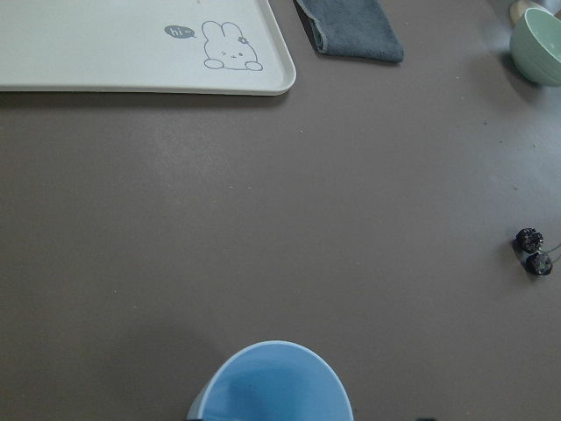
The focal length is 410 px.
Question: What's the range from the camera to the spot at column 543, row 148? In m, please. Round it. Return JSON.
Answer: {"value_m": 0.55}

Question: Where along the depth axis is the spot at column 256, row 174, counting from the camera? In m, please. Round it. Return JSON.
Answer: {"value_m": 0.34}

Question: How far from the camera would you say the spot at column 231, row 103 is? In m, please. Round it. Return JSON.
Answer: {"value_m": 0.37}

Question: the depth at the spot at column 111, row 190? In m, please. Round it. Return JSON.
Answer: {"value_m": 0.29}

